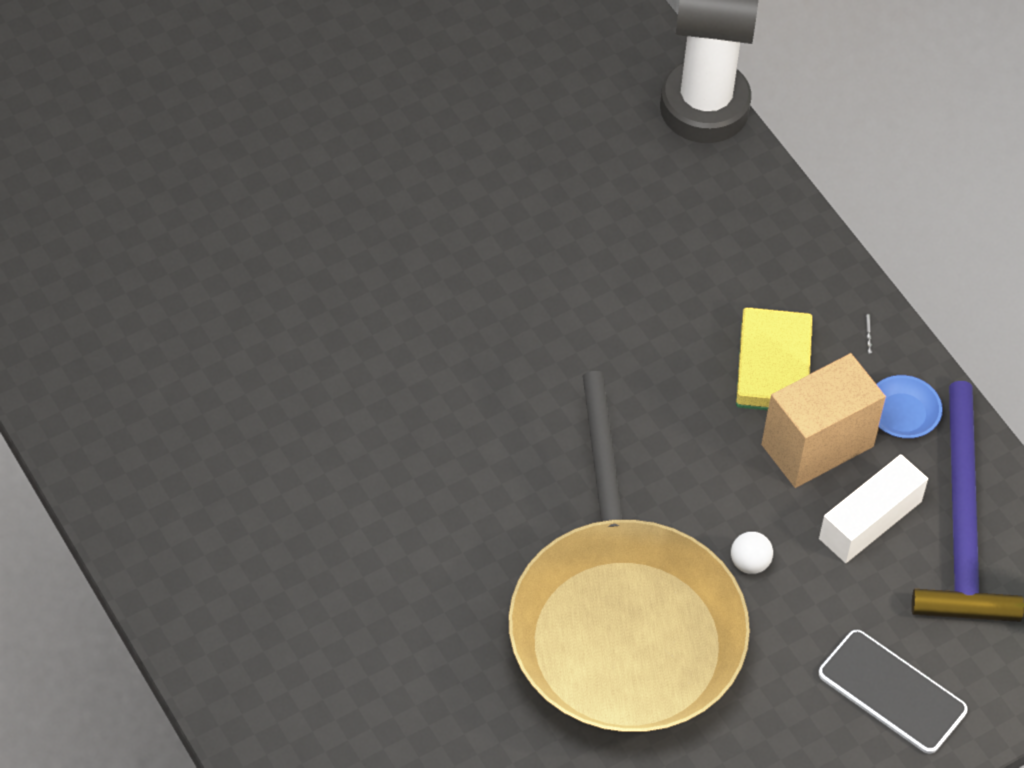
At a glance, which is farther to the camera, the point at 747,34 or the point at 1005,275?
the point at 1005,275

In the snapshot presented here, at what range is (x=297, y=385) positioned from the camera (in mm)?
3116

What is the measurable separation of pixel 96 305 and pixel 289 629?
454 millimetres

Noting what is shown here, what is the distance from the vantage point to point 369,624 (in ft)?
9.708

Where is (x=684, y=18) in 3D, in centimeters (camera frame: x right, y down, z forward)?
(18.6, -39.4, 315.8)

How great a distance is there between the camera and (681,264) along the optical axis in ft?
10.557

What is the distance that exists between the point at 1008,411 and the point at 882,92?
1.900 feet

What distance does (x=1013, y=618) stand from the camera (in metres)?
2.967

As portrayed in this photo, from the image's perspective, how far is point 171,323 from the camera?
3.155 m

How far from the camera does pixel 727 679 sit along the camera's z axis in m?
2.894

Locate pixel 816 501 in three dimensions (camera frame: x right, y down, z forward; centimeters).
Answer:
(31.8, 12.3, 305.5)

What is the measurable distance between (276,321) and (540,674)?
0.514 m

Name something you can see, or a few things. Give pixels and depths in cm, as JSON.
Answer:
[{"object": "phone", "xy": [893, 691], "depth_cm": 292.5}, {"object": "block", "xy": [873, 508], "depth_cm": 299.7}]

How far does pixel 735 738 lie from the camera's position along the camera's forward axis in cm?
290.0

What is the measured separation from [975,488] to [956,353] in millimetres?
1076

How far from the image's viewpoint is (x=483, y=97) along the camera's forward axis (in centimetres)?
333.9

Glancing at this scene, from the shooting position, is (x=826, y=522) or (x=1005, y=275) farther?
(x=1005, y=275)

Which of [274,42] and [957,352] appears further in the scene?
[957,352]
